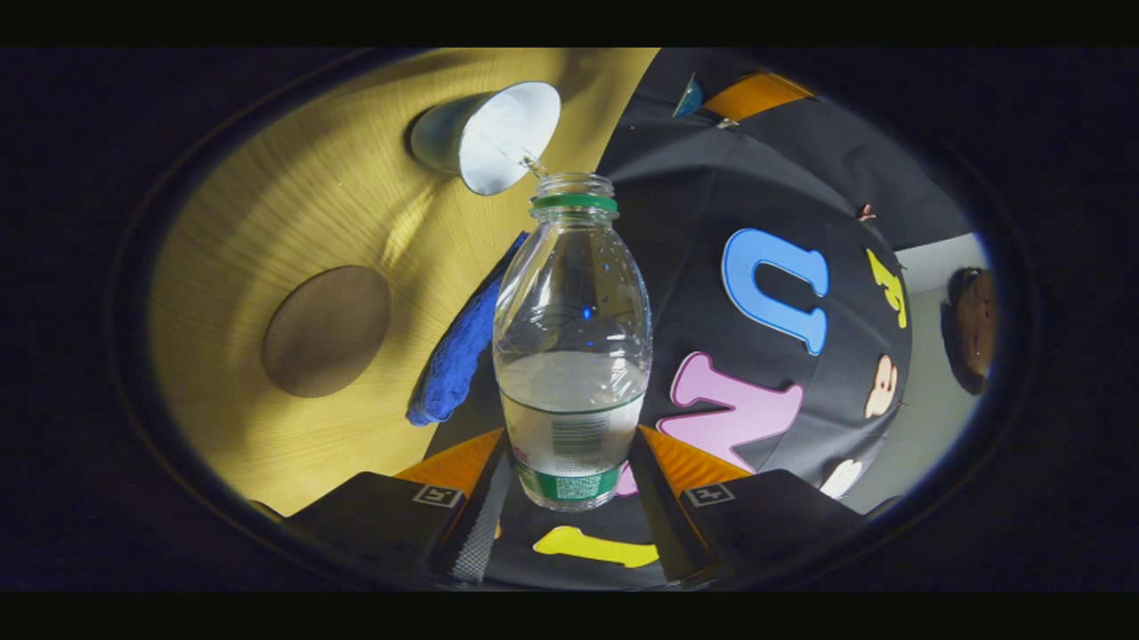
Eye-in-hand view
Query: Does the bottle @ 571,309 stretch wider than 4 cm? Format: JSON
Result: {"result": true}
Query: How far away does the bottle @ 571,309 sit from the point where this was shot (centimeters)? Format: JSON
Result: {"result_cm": 9.0}
